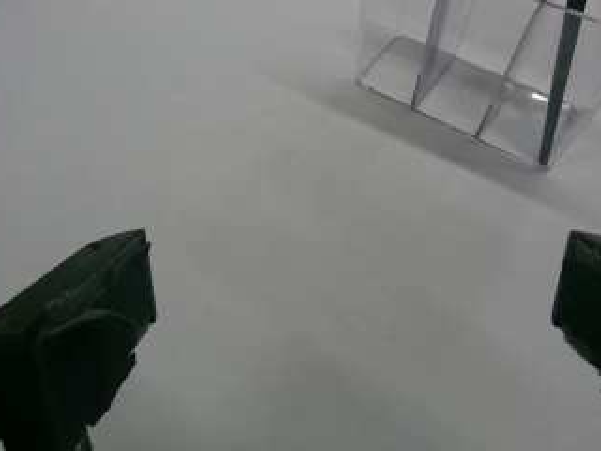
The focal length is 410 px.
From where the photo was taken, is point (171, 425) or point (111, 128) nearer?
point (171, 425)

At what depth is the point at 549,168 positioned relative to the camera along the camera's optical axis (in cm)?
21.9

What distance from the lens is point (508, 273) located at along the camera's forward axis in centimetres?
19.6

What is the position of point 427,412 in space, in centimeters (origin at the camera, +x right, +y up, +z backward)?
(5.4, -7.9, -17.0)

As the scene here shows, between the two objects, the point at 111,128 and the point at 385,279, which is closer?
the point at 385,279

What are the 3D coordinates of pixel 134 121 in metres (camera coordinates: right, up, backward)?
(-0.104, 0.065, -0.257)

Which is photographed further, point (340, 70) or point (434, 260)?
point (340, 70)

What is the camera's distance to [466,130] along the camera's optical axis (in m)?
0.233

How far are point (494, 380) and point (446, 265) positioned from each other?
5.5 centimetres

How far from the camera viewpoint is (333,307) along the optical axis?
0.635 ft

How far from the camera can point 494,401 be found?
17.0 centimetres

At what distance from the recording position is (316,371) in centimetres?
18.1

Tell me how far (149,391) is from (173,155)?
13.1 centimetres

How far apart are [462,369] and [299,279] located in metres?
0.084

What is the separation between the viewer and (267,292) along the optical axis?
0.654ft

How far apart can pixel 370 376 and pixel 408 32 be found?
0.179m

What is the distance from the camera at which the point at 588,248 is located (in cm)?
7.8
